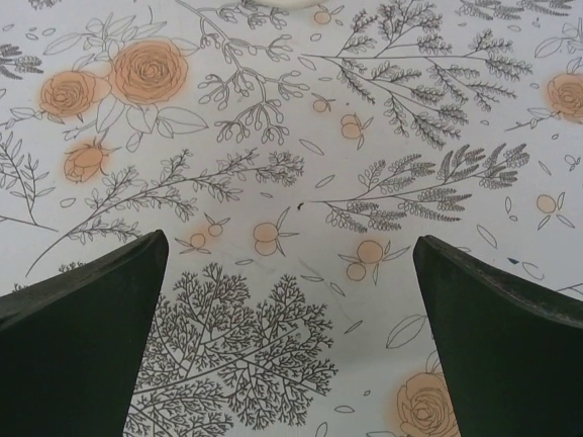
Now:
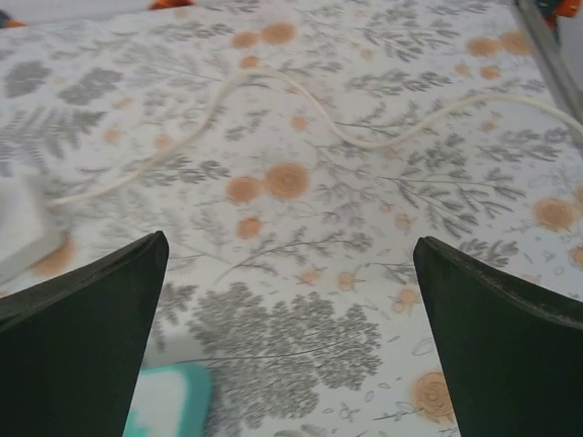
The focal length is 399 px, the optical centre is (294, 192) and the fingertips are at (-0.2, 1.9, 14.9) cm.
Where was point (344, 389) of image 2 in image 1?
[278, 427]
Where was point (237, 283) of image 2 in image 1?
[72, 265]
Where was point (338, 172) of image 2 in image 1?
[239, 51]
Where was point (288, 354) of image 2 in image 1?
[176, 381]
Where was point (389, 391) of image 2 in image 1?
[353, 418]
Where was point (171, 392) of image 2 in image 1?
out of view
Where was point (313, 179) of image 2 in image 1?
[196, 66]
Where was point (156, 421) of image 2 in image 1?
out of view
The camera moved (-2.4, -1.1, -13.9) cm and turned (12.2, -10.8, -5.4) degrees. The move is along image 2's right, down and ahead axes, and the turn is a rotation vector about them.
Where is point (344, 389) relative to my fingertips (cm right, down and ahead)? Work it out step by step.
In image 1: (278, 427)
Lens distortion: small
With the camera's turn undone = (278, 427) rotated by (-12.2, 10.8, 5.4) degrees = (327, 563)
Parallax in y = 563 − 389 = 174 px
Pixels from centre = 563 − 192 = 371 px
Depth = (focal length × move down − pixels from centre × move ahead) / parallax = (399 × (-1.1) − 371 × (-13.9)) / 174 = (-438.9 − (-5156.9)) / 174 = 4718 / 174 = 27.1 cm
Right of the camera = (x − centre x) × depth / focal length = (344 − 294) × 27.1 / 399 = 3.4 cm
Down from the camera = (y − centre y) × depth / focal length = (389 − 192) × 27.1 / 399 = 13.4 cm
Offset = (right, down, depth) − fingertips = (3.4, 13.4, 27.1) − (-0.2, 1.9, 14.9) = (3.6, 11.5, 12.2) cm
Between the fingers? no
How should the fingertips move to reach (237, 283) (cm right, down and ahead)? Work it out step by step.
In image 1: (72, 265)
Lens distortion: small
With the camera's turn undone = (72, 265) rotated by (-12.2, 10.8, 5.4) degrees = (144, 330)
Parallax in x = 144 − 237 = -93 px
Pixels from centre = 144 − 294 = -150 px
Depth = (focal length × move right − pixels from centre × move ahead) / parallax = (399 × (-2.4) − (-150) × (-13.9)) / (-93) = (-957.6 − 2085) / (-93) = -3042.6 / (-93) = 32.7 cm
Right of the camera = (x − centre x) × depth / focal length = (237 − 294) × 32.7 / 399 = -4.7 cm
Down from the camera = (y − centre y) × depth / focal length = (283 − 192) × 32.7 / 399 = 7.5 cm
Offset = (right, down, depth) − fingertips = (-4.7, 7.5, 32.7) − (-0.2, 1.9, 14.9) = (-4.5, 5.6, 17.8) cm
Between the fingers? no
